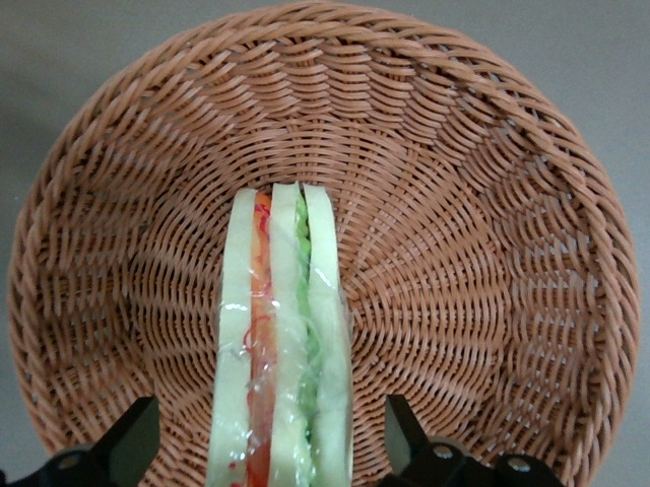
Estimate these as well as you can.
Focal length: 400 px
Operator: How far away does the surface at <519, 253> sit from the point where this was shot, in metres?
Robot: 0.207m.
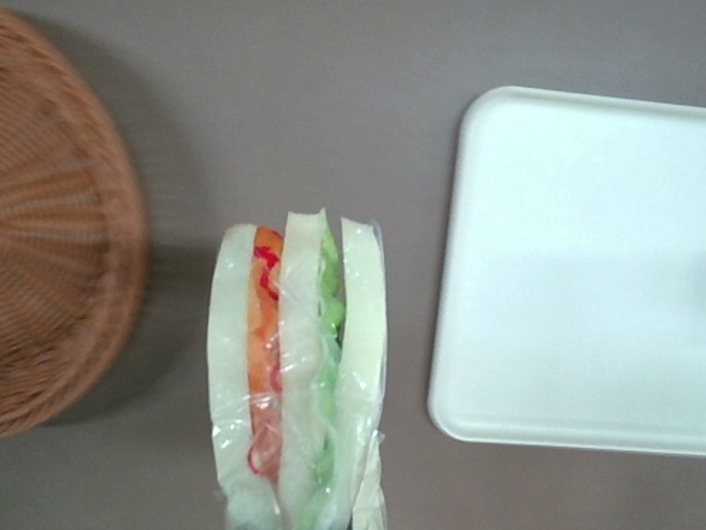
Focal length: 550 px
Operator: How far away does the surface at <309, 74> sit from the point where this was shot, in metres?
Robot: 0.389m.
